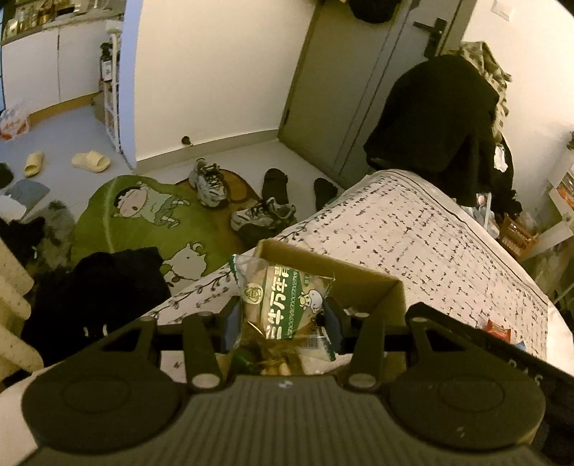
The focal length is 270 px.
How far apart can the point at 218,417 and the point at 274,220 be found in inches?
36.71

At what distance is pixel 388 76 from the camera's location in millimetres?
1001

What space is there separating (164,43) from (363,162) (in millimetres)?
1085

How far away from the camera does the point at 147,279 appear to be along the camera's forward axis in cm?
72.1

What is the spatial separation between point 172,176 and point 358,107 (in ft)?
3.142

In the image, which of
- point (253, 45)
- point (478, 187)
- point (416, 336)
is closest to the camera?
point (416, 336)

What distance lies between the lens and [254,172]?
1.296 metres

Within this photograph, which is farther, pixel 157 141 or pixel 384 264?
pixel 157 141

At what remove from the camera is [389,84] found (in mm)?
1018

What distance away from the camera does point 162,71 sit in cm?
83.2

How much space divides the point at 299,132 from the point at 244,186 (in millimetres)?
568

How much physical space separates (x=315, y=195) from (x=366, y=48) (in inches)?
31.29

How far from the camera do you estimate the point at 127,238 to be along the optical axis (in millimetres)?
834

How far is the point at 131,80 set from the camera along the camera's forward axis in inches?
30.97

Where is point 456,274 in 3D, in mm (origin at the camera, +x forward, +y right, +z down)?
(427, 322, 66)

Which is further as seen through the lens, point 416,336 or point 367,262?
point 367,262

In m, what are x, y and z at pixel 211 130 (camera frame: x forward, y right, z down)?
(1.234, -0.371, -0.553)

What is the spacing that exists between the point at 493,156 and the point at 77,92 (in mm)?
2485

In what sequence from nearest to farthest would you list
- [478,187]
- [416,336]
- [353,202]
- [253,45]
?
[416,336] → [353,202] → [478,187] → [253,45]

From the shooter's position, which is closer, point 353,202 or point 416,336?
point 416,336

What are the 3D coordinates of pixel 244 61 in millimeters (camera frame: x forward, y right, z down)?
(1060, -196, -851)

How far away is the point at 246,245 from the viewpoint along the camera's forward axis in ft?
3.068

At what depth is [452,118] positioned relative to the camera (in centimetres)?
51.6
